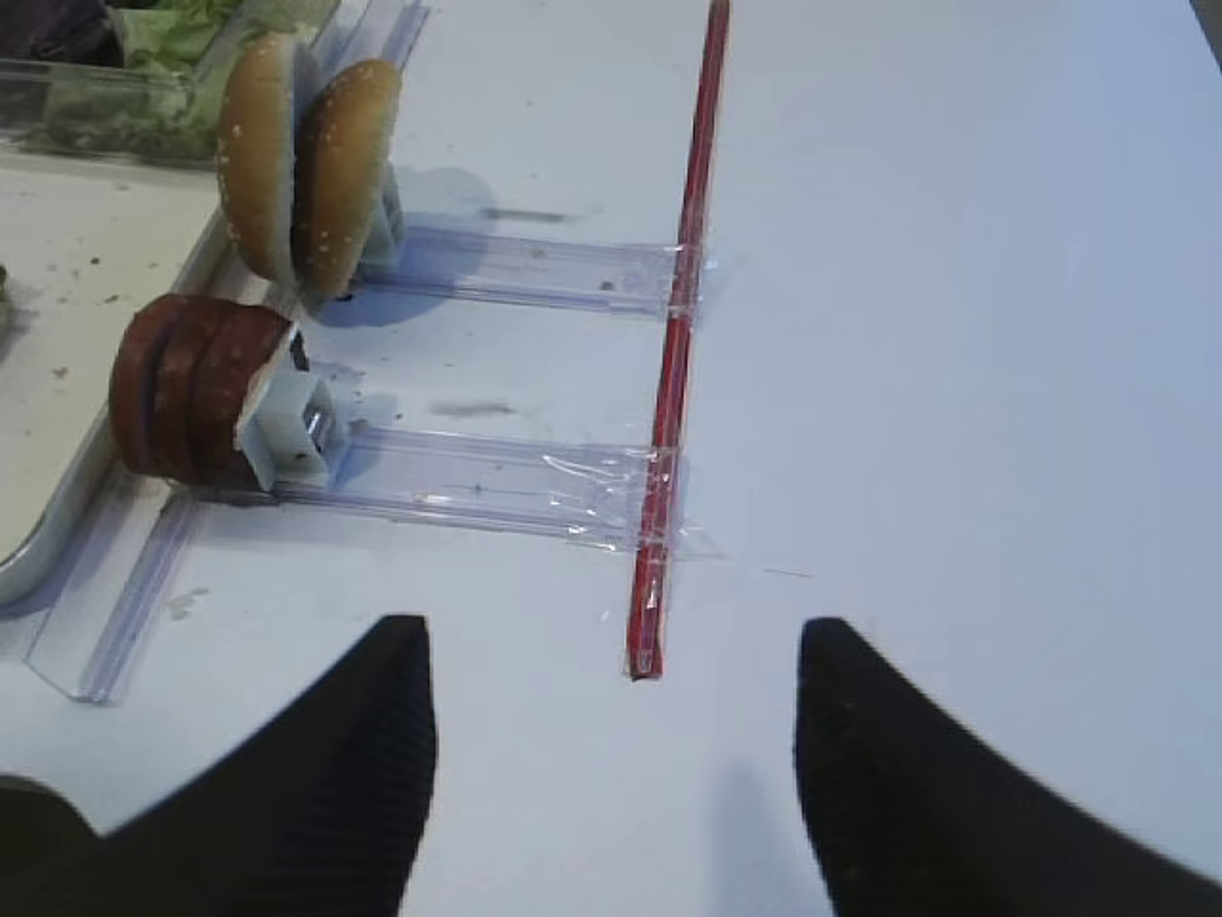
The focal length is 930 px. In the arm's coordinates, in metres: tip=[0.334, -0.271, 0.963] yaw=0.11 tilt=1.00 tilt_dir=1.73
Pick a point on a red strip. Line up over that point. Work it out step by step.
Red strip: pixel (646, 612)
Going straight down, the gripper lands at: (654, 905)
Error right in the picture ≈ 0.000 m
Error up in the picture ≈ 0.087 m
Picture right, in the arm's axes = (cos(yaw), sin(yaw)) = (cos(0.11), sin(0.11)) = (0.994, 0.110)
Picture up, in the arm's axes = (-sin(yaw), cos(yaw)) = (-0.110, 0.994)
Move = error right × picture right + error up × picture up = 0.000 × (0.994, 0.110) + 0.087 × (-0.110, 0.994) = (-0.010, 0.086) m
Goal = tip + move = (0.334, -0.271) + (-0.010, 0.086) = (0.324, -0.185) m
Length of the move = √((-0.010)² + 0.086²) = 0.087 m
Lined up before the move (within 0.02 m)? 0.087 ≥ 0.02, so no
